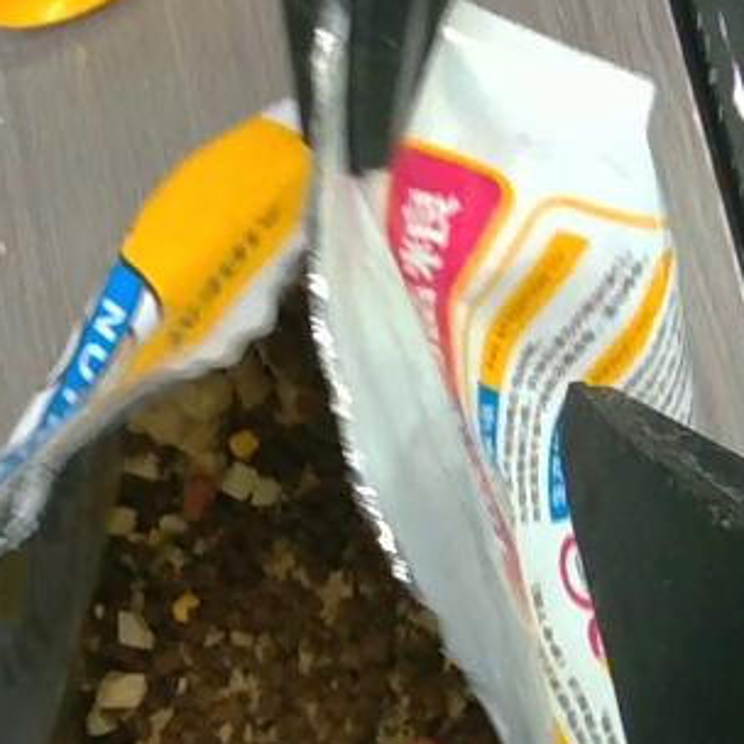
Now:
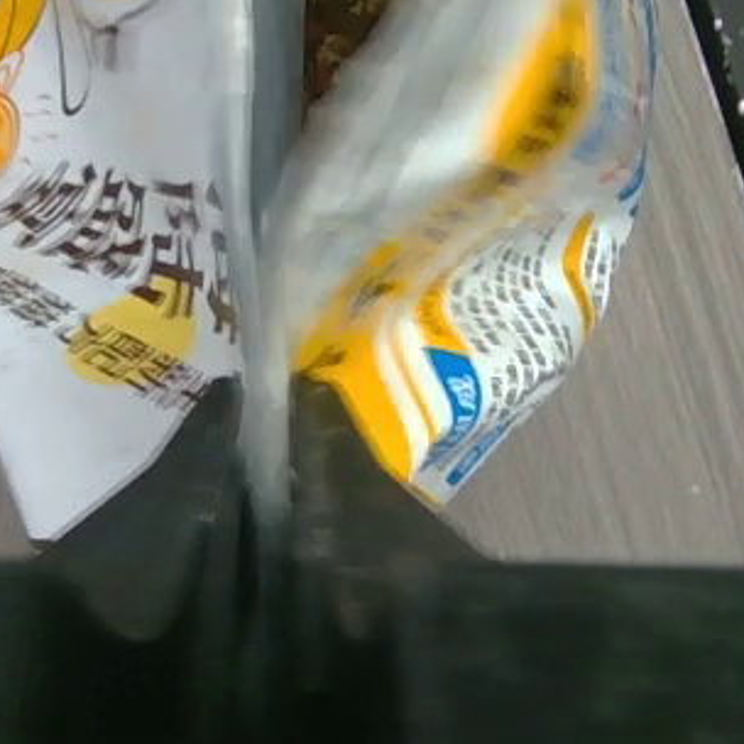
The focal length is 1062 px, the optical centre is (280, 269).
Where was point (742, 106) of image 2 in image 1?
out of view
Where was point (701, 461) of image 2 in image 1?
hidden
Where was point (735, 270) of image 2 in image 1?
out of view
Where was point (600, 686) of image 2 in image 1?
on the gripper
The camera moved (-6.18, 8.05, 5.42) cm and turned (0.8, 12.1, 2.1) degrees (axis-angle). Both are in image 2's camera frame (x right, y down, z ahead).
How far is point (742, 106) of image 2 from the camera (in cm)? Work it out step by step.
Same point in image 1: out of view, so can't triangulate
Depth ≈ 37.2 cm
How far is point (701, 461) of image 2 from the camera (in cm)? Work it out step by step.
Same point in image 1: hidden, so can't triangulate
Depth ≈ 36.0 cm
